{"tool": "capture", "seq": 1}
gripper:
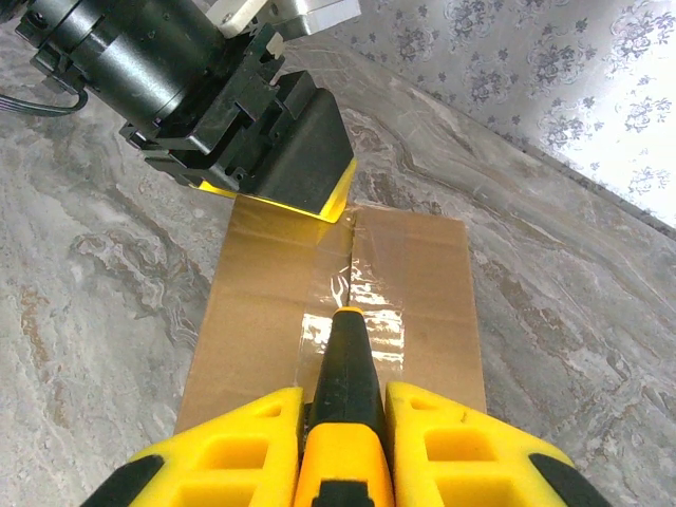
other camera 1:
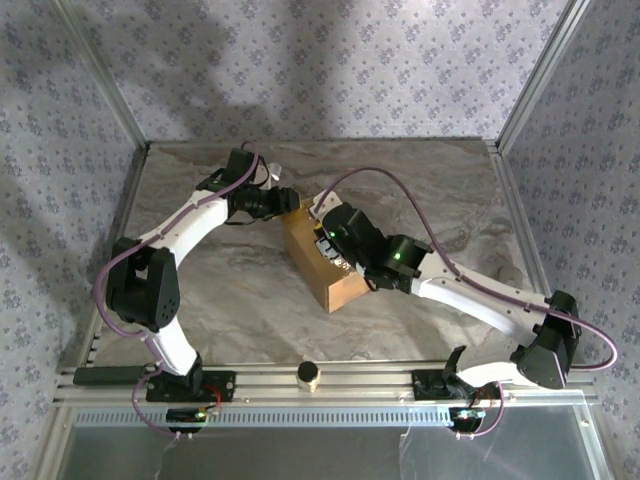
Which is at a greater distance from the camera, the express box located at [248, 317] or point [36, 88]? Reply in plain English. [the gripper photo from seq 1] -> I'd go with point [36, 88].
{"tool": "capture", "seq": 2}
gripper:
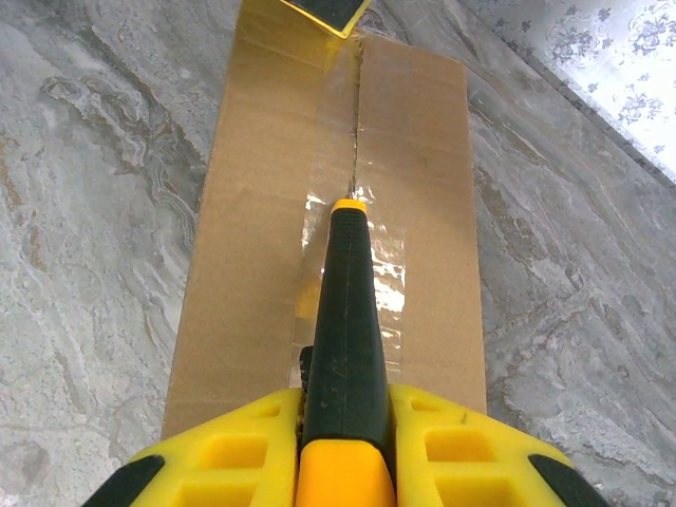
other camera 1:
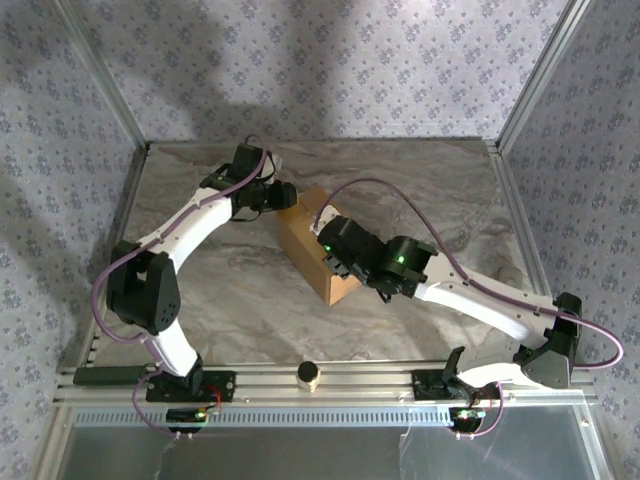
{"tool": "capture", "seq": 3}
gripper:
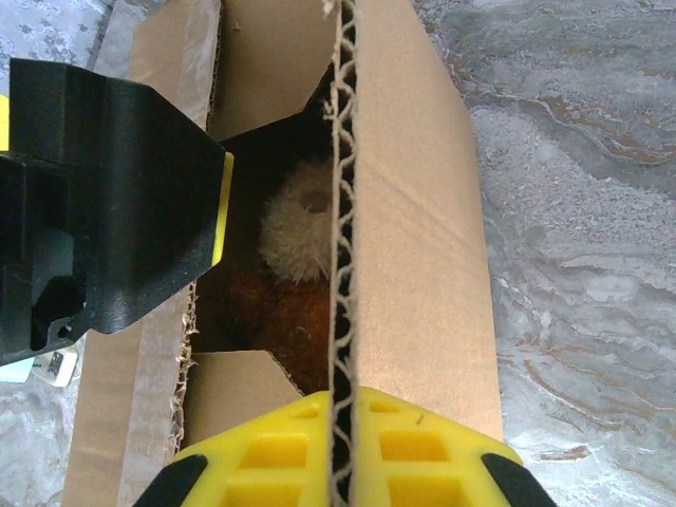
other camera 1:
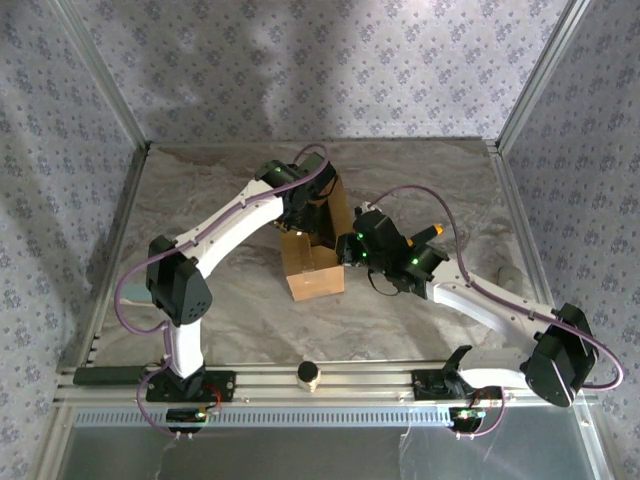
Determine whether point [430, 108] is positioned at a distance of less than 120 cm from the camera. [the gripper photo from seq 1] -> Yes.
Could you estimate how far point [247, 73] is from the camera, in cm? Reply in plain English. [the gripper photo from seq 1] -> That's 15.4 cm.
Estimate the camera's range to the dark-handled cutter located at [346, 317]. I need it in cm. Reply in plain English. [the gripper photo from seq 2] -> Maybe 9.1 cm.
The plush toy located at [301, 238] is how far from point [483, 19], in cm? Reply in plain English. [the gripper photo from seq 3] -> It's about 23.4 cm.
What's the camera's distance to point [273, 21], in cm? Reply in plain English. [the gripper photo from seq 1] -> 20.5 cm, roughly.
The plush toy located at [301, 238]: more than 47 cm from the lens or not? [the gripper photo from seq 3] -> No.
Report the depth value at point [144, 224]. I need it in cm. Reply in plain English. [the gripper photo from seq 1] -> I'd estimate 38.6 cm.
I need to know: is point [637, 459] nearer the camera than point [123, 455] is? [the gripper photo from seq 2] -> No.
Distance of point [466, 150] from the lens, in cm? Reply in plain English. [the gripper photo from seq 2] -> Estimated at 21.9 cm.
